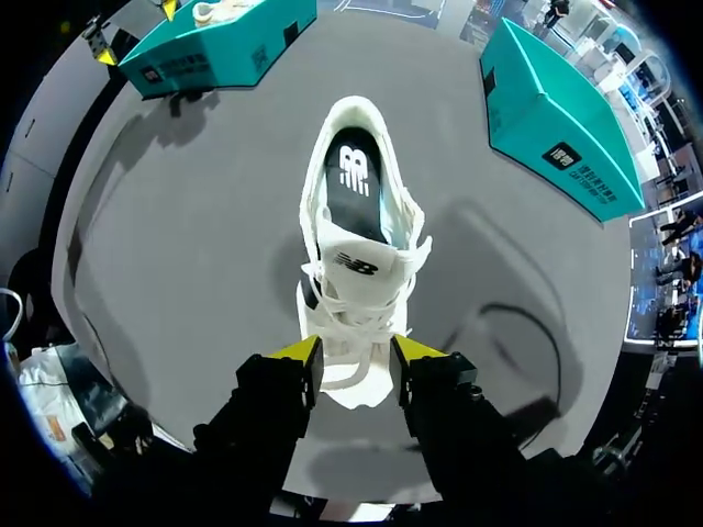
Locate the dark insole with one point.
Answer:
[354, 187]

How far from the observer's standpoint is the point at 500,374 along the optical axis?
251mm

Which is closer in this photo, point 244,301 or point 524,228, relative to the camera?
point 244,301

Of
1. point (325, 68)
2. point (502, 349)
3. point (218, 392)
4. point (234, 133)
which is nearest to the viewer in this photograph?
point (218, 392)

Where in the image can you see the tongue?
(357,265)

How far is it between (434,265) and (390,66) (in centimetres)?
34.8

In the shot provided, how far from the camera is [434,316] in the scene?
0.848ft

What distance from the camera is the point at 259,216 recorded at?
0.26m

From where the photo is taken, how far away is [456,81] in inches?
12.43

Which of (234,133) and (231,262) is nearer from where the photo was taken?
(231,262)

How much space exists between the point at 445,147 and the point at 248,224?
283mm

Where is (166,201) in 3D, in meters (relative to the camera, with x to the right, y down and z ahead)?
(-0.286, -0.078, 0.258)

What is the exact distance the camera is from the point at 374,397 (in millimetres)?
190

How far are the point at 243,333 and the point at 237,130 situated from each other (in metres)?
0.28

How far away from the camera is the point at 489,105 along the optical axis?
0.982 ft

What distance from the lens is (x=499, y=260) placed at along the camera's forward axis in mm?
273

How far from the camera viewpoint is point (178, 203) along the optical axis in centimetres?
25.9

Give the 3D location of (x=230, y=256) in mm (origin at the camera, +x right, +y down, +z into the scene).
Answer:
(-154, 4, 255)

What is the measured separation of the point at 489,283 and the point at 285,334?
0.856 feet
